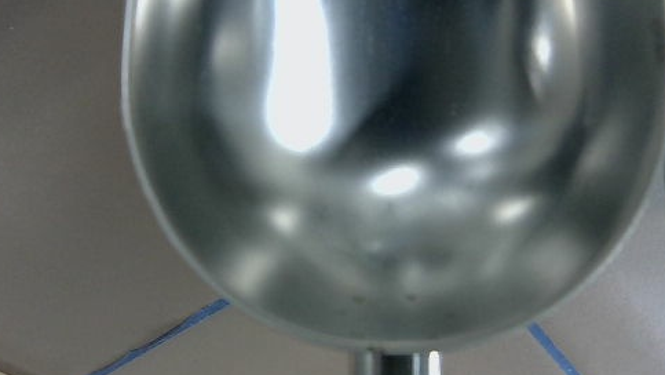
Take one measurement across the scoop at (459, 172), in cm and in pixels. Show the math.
Actual size ≈ 9.9 cm
Opposite edges: (138, 172), (654, 172)
Apparent size = 654 - 138 = 516 px
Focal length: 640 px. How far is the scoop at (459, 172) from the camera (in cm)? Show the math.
Depth = focal length × actual size / apparent size = 640 × 9.9 / 516 = 12.3 cm
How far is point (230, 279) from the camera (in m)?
0.11
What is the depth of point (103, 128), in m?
0.36
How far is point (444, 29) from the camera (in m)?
0.12
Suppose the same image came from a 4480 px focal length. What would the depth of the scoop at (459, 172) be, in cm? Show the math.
Depth = focal length × actual size / apparent size = 4480 × 9.9 / 516 = 86.0 cm
